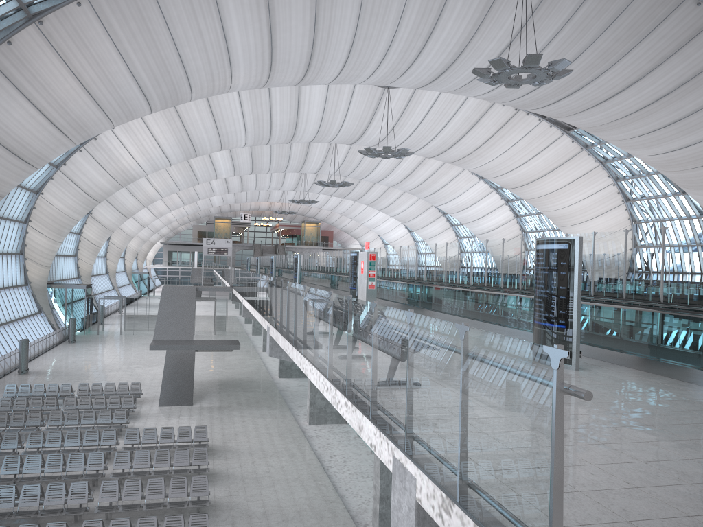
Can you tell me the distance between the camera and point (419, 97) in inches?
1782

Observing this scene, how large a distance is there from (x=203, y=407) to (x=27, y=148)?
14064mm

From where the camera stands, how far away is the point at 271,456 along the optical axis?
20.0 m

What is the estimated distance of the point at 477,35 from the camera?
29531mm

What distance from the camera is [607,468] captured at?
4.32m

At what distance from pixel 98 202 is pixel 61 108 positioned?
21.9 meters

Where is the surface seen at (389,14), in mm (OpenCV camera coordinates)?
(1733, -11321, 27694)

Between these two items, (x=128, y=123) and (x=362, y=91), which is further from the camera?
(x=362, y=91)

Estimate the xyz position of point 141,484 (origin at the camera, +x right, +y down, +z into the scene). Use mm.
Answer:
(-5224, 5480, 15116)

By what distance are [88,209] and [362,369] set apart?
45974 millimetres

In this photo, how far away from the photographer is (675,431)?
5393 millimetres

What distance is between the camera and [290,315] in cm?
1059

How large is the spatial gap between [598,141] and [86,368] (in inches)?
1552

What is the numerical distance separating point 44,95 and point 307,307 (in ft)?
72.3

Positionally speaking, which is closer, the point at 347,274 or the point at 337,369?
the point at 337,369

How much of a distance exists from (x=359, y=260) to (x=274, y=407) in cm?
999

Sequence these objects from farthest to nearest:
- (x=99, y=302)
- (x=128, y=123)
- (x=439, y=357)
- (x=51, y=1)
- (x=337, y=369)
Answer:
(x=99, y=302), (x=128, y=123), (x=51, y=1), (x=337, y=369), (x=439, y=357)

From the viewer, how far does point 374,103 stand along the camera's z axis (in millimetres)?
45541

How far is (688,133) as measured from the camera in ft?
115

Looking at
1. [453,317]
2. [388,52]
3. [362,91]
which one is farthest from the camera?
[362,91]

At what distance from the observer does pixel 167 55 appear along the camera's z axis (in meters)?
26.6

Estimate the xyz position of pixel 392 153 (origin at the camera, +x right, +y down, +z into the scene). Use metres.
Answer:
(2.84, -7.67, 42.37)

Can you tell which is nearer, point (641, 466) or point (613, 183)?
point (641, 466)
